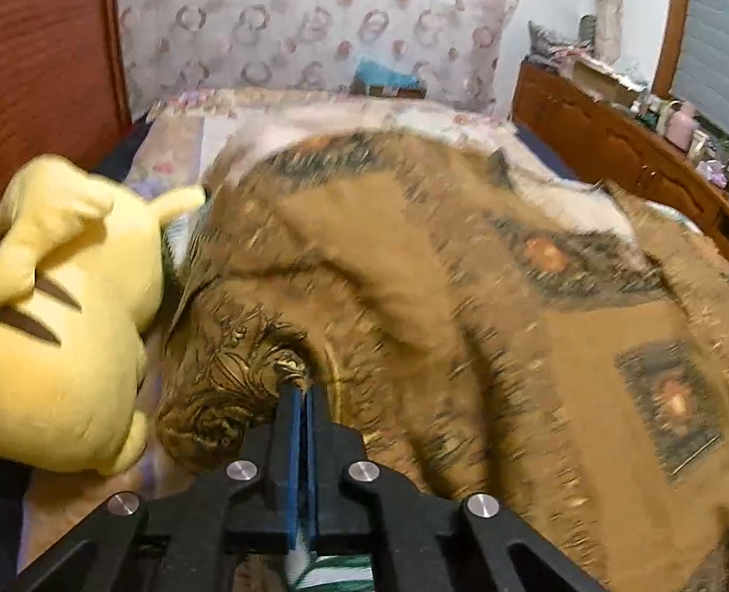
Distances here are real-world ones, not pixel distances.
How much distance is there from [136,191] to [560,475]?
0.688 meters

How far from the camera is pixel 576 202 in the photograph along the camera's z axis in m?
0.342

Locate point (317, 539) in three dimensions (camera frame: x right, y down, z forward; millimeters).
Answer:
(-7, 46, 62)

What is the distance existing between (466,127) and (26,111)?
1.263 m

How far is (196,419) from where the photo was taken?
14.4 centimetres

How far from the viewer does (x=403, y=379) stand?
0.151 meters

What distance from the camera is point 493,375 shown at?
0.158 m

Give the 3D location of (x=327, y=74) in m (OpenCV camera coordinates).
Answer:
(-0.148, -1.130, 1.719)

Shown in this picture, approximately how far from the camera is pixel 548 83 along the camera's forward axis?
5.604ft

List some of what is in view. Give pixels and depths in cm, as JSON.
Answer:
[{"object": "shirt", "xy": [469, 332], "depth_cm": 16.8}]

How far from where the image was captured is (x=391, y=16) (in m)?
1.561

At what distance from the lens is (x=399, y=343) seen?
157 millimetres

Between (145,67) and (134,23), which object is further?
(145,67)

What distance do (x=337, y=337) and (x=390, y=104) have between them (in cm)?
128.7

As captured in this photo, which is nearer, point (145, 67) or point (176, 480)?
point (176, 480)

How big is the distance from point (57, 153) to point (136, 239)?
0.415 m

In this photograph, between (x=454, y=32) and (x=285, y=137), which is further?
(x=454, y=32)

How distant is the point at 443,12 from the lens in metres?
1.575
